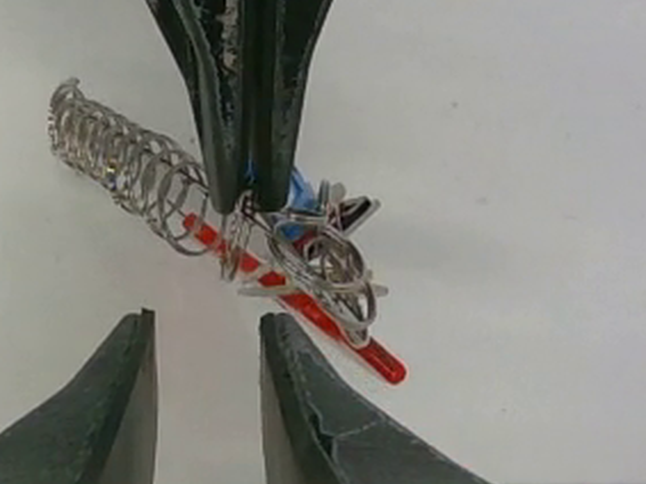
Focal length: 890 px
The actual distance between the point at (364, 245) and the point at (348, 453) is close to 0.27 meters.
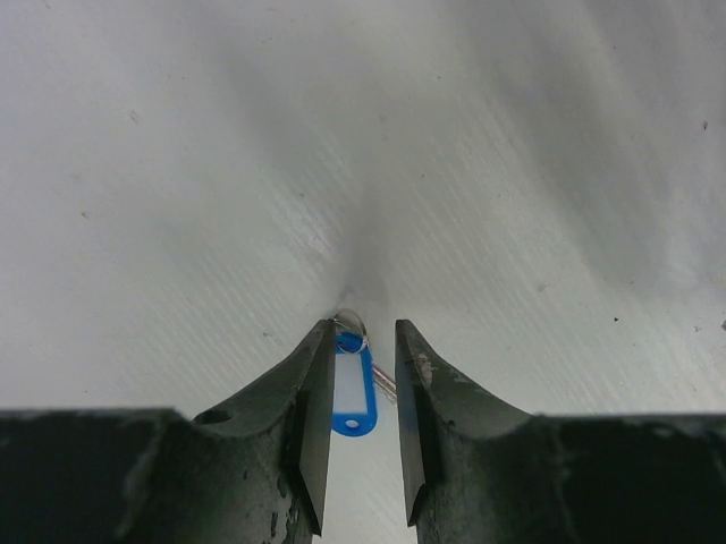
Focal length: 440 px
The actual distance between the point at (425, 226) and the point at (573, 203) is close to 0.05 meters.
